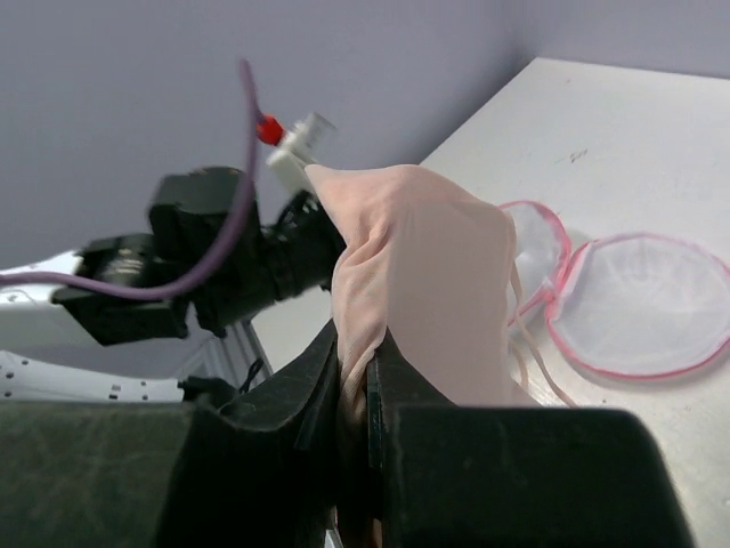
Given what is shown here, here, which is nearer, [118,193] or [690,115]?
[690,115]

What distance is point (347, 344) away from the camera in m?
0.11

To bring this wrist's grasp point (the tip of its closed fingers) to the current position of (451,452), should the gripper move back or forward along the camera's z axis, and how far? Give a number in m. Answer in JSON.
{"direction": "back", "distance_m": 0.117}

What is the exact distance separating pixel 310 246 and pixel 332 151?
0.45 metres

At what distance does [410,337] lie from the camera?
0.14 metres

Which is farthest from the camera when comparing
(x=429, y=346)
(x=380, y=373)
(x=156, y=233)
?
(x=156, y=233)

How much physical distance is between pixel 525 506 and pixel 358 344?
0.277 ft

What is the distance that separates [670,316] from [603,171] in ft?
0.74

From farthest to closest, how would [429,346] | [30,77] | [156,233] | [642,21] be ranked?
1. [642,21]
2. [30,77]
3. [156,233]
4. [429,346]

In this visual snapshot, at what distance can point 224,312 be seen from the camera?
336mm

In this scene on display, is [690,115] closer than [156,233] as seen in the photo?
No

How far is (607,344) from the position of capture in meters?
0.43

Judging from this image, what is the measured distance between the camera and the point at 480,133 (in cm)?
76.1

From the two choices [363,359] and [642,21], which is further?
[642,21]

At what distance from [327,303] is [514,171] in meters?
0.35

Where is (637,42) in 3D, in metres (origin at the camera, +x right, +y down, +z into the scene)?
(0.366, -0.318, 0.618)

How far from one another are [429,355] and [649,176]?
20.13 inches

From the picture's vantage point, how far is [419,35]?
2.435 ft

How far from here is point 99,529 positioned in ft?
0.10

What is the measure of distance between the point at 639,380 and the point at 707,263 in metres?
0.14

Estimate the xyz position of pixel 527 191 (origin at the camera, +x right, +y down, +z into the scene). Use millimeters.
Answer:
(214, -112, 623)

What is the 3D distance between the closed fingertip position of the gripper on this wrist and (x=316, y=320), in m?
0.56

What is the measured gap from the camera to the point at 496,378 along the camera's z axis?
176 millimetres

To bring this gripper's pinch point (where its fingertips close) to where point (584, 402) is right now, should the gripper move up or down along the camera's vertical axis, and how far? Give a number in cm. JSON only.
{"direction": "down", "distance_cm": 10.6}

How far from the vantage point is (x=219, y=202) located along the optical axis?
288 mm

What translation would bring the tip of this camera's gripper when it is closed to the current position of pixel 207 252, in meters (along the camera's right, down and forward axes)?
(-0.108, -0.031, 0.154)

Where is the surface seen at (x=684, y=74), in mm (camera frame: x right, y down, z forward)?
(416, -263, 594)
